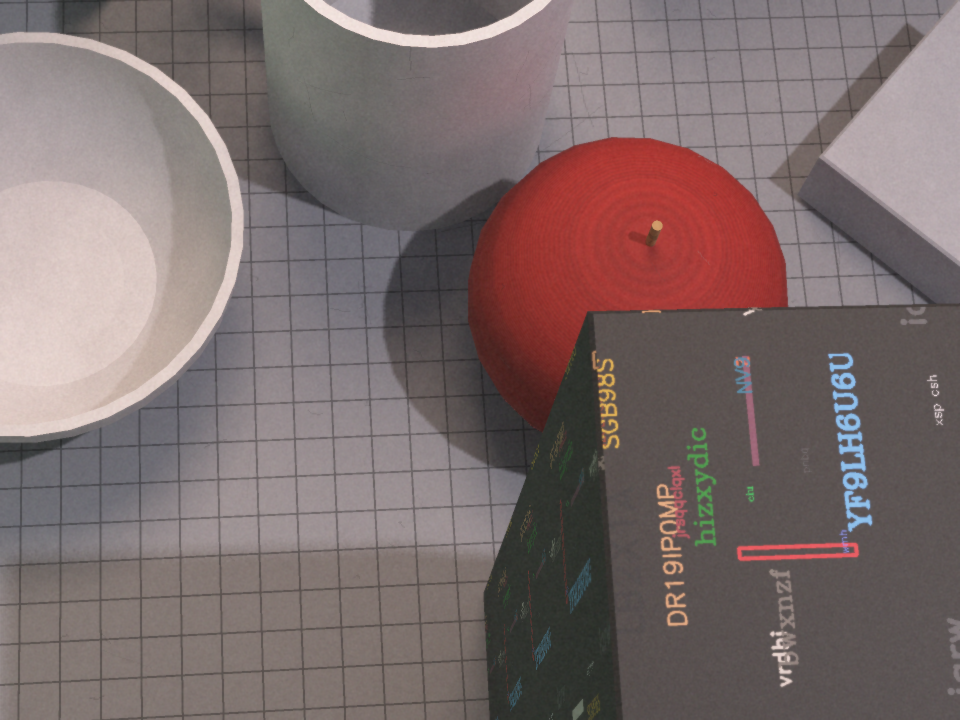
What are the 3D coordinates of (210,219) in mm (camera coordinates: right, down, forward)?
(-72, -38, 509)

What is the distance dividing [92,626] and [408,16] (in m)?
0.198

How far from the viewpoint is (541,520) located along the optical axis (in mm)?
367

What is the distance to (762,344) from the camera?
0.976 feet

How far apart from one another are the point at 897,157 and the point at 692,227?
94 mm

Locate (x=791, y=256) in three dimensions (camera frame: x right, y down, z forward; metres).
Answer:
(0.089, -0.030, 0.543)

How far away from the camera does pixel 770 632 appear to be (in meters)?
0.283

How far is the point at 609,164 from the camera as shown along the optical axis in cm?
47.0

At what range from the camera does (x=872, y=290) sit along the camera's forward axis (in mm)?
541

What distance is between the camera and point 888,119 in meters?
0.528

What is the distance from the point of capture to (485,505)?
0.512m

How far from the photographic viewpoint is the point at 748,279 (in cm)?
46.3

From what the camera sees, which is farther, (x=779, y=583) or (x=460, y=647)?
(x=460, y=647)

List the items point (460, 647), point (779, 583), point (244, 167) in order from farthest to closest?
1. point (244, 167)
2. point (460, 647)
3. point (779, 583)

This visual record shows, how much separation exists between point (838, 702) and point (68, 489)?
0.914 feet

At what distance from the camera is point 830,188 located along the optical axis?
0.532 meters

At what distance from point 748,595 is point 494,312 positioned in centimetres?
19.6

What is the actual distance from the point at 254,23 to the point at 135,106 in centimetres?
5.8

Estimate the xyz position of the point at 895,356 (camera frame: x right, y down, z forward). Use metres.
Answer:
(0.066, -0.001, 0.298)

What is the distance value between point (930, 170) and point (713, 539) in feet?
0.873

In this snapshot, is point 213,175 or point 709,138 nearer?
point 213,175

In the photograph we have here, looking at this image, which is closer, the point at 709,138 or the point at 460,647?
the point at 460,647

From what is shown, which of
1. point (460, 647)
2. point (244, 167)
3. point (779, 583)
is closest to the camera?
point (779, 583)
